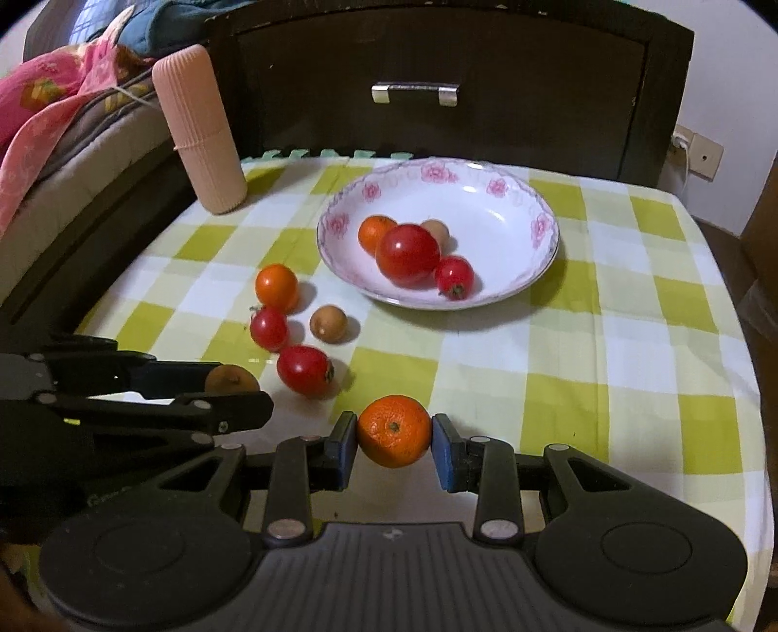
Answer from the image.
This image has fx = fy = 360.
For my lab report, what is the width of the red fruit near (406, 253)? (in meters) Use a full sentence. To grasp the red fruit near (406, 253), the gripper must open about 0.040 meters.
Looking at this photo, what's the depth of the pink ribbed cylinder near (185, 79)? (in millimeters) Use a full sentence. In this image, the depth of the pink ribbed cylinder near (185, 79) is roughly 217 millimeters.
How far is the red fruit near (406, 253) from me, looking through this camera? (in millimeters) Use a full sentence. Relative to the camera, the red fruit near (406, 253) sits at a depth of 227 millimeters.
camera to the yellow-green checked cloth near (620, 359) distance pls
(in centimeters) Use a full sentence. Along the camera's viewing axis, the yellow-green checked cloth near (620, 359) is 20.7 centimeters out.
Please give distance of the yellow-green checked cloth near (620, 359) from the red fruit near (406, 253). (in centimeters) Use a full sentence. From the yellow-green checked cloth near (620, 359) to the red fruit near (406, 253) it is 15.9 centimeters.
